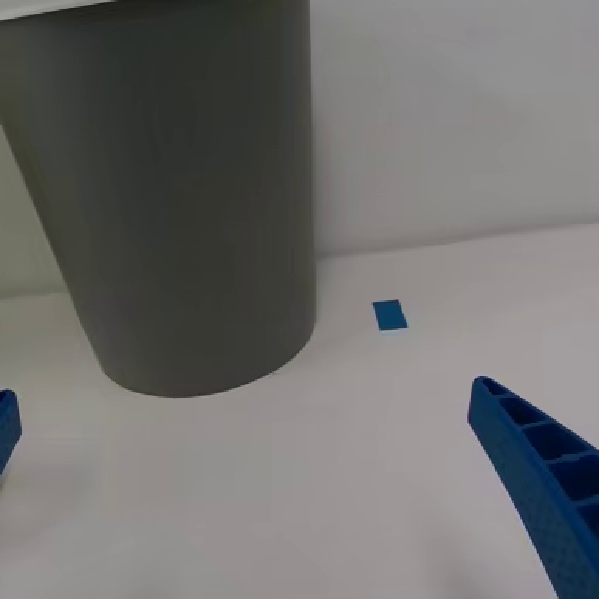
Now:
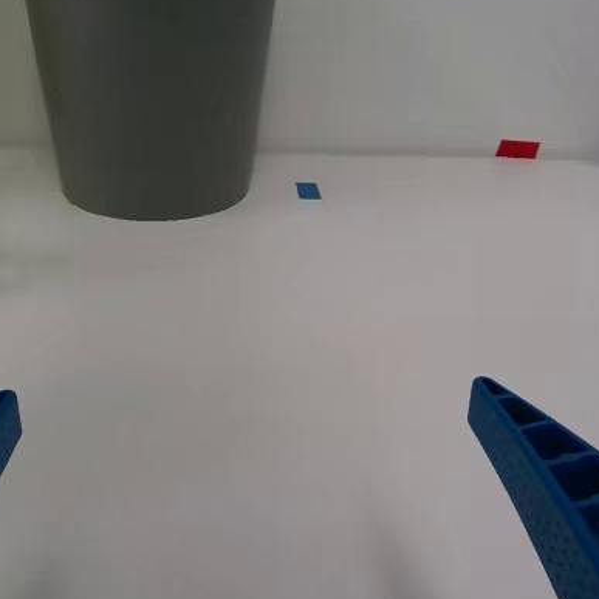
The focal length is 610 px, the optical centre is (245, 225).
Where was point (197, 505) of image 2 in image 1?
out of view
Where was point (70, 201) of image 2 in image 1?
[105, 370]
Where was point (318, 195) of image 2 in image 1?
[400, 318]
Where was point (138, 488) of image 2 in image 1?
out of view
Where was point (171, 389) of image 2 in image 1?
out of view
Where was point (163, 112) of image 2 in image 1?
[190, 268]
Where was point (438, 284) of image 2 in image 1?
hidden
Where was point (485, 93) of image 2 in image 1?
[591, 149]
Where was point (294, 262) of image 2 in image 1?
[380, 445]
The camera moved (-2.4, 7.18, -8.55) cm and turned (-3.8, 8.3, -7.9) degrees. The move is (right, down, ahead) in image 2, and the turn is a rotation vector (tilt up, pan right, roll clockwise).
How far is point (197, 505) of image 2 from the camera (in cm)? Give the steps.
Match in image 1: out of view, so can't triangulate
Estimated depth ≈ 22.7 cm
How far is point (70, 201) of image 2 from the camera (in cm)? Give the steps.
Match in image 1: (105, 370)
Lens distortion: small
Corrected for the turn = (105, 370) rotated by (3.8, -8.3, 7.9) degrees = (-6, 306)
Disparity in y = 306 − 201 = 105 px
Pixels from centre = 306 − 225 = 81 px
Depth = (focal length × move down − pixels from centre × move ahead) ÷ disparity = (610 × 7.18 − 81 × (-8.55)) ÷ 105 = (4379.8 − (-692.55)) ÷ 105 = 5072.35 ÷ 105 = 48.3 cm
